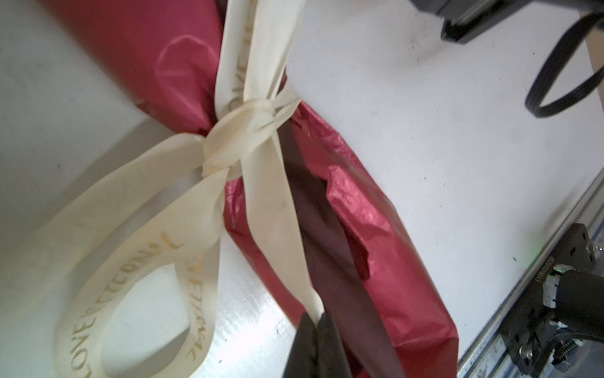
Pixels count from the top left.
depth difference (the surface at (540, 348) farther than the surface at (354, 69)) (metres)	0.070
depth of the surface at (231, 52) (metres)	0.123
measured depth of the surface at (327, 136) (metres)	0.185
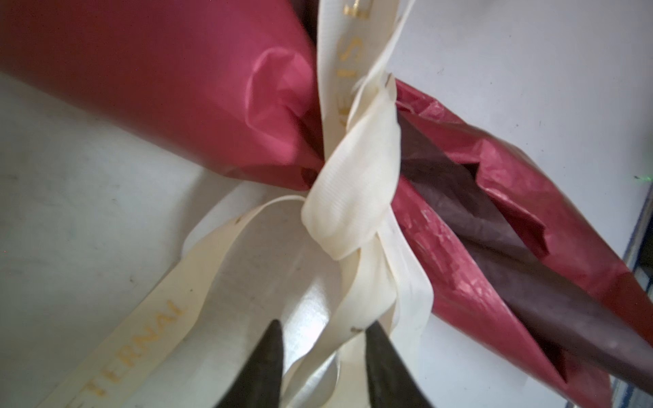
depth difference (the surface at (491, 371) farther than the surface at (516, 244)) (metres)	0.064
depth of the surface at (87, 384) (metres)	0.101
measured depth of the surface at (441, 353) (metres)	0.155
